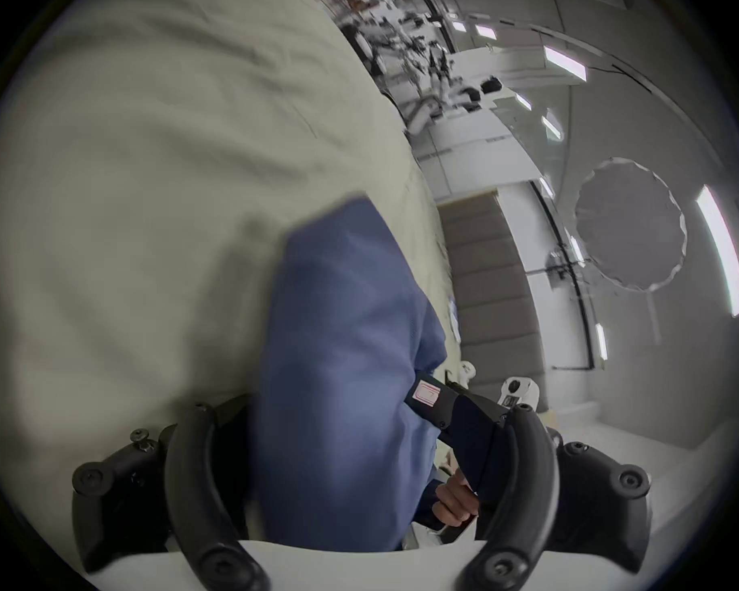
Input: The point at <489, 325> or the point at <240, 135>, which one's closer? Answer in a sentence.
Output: Out of the point at <240, 135> and the point at <489, 325>, closest to the camera is the point at <240, 135>.
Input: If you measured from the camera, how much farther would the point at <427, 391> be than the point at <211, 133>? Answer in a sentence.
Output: The additional distance from the camera to the point at <427, 391>, beyond the point at <211, 133>, is 11.0 cm.
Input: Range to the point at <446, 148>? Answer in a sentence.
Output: As far as I can tell, the point at <446, 148> is 280.7 cm from the camera.
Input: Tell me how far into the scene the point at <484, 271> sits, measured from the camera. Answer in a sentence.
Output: From the lens, the point at <484, 271> is about 93.1 cm away.
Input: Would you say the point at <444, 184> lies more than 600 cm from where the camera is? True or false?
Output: false
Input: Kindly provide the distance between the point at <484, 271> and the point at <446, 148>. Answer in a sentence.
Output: The point at <484, 271> and the point at <446, 148> are 286.0 cm apart.
